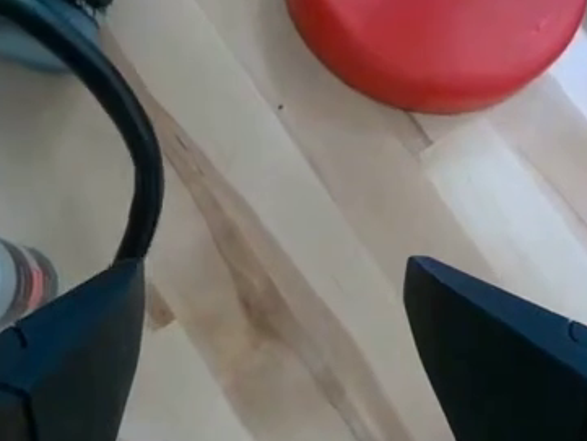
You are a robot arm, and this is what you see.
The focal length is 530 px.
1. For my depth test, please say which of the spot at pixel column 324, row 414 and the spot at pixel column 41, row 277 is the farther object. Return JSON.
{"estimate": "spot at pixel column 324, row 414"}
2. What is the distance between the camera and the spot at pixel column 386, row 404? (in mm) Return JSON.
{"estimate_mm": 235}
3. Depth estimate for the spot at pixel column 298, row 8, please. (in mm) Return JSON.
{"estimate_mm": 246}
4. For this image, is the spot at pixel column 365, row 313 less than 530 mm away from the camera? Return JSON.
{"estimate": true}
